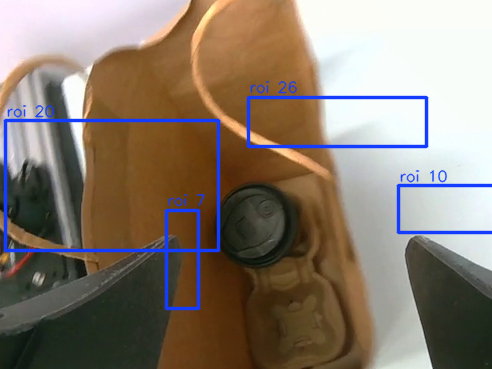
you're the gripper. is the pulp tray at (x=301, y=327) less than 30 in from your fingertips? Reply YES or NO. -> YES
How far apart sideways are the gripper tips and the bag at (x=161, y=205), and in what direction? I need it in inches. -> Looks like 4.0 in left.
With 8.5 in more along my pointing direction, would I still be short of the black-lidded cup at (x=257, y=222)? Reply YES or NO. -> NO
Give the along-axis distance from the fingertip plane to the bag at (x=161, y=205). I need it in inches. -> 4.3 in in the pointing direction.
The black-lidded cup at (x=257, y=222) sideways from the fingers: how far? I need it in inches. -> Just about 1.3 in left.
